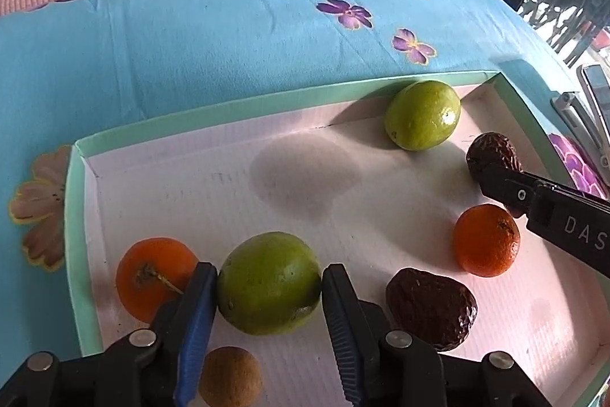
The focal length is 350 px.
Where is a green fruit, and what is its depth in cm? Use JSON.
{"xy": [270, 281], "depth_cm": 10.3}
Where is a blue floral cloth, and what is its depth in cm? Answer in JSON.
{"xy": [137, 56], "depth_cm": 21.5}
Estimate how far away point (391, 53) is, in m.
0.25
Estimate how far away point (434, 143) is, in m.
0.19
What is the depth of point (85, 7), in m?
0.24
